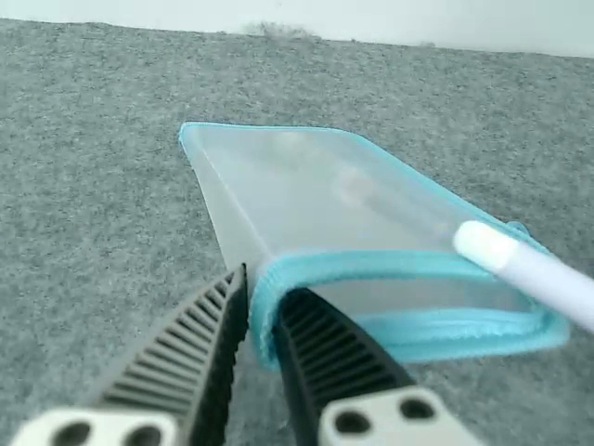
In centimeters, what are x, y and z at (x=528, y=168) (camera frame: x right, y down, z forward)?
(18.2, -4.2, 33.0)

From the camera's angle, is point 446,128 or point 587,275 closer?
point 587,275

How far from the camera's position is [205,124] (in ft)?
0.973

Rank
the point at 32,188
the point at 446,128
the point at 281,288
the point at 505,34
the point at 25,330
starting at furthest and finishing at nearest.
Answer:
the point at 505,34 > the point at 446,128 > the point at 32,188 > the point at 25,330 > the point at 281,288

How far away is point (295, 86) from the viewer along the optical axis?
1.162 feet

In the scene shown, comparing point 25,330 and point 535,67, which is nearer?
point 25,330

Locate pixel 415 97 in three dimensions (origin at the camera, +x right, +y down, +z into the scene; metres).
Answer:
(0.104, -0.110, 0.368)

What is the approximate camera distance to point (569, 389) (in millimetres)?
225

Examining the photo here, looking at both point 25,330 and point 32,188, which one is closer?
point 25,330

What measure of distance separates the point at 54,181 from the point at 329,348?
238mm

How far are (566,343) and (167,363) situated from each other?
9.46 inches

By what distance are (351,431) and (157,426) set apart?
0.034 metres

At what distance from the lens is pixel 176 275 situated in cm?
23.5

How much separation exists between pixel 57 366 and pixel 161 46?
274mm

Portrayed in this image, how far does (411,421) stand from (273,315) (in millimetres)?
49

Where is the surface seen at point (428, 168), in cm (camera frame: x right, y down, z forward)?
(9.9, -4.1, 31.6)

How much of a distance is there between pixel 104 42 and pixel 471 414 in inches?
15.04

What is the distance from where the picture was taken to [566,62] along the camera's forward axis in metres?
0.429

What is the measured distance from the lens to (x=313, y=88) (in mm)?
356

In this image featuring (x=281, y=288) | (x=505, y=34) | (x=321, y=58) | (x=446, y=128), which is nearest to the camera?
(x=281, y=288)

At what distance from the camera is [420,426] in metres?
0.074

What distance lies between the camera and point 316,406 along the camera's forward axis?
83 mm

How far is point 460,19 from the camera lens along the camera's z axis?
1.321 feet
